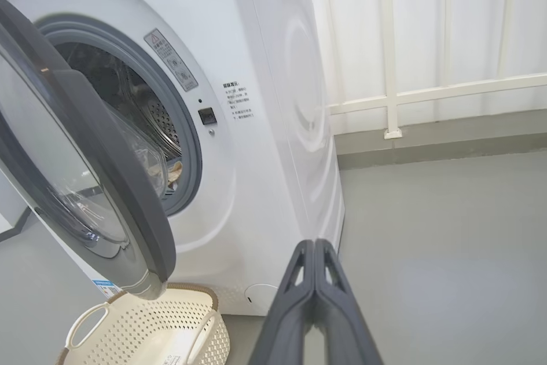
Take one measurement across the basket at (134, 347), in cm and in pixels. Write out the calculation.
Real size ≈ 30.6 cm
Edges: (64, 347), (230, 347)
Size in pixels = 230 - 64 = 166 px
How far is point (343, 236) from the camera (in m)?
0.782
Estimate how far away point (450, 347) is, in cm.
47.0
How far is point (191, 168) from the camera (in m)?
0.442
